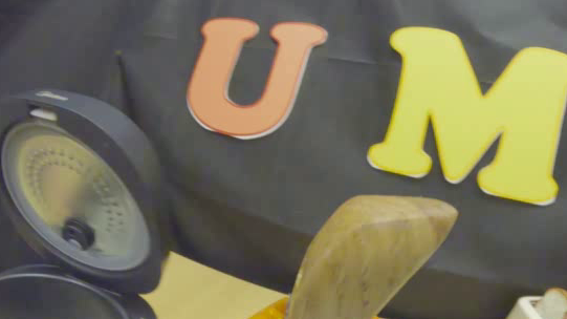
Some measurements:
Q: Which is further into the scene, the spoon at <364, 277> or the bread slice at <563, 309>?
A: The bread slice.
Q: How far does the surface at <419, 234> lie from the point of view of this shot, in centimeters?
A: Approximately 8.1 cm.
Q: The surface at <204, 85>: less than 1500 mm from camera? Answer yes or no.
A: Yes.
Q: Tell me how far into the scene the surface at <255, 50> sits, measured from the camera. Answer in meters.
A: Approximately 0.769 m.
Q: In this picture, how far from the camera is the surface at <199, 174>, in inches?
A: Approximately 31.1 in.
